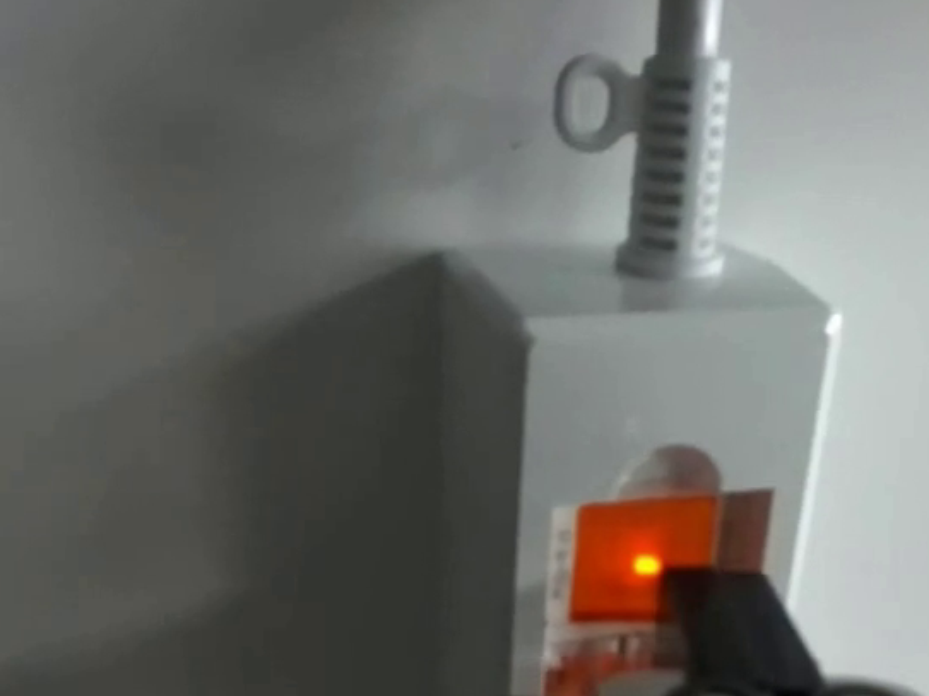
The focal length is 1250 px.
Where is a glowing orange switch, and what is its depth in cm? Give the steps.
Location: (652, 534)
Endpoints: (573, 559), (714, 559)
Apparent span = 714 - 573 = 141 px
Actual span ~ 2.2 cm
Depth = focal length * actual span / apparent span = 1250 * 2.2 / 141 = 19.5 cm
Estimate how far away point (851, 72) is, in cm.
20.1
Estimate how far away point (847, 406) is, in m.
0.228
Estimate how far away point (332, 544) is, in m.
0.214
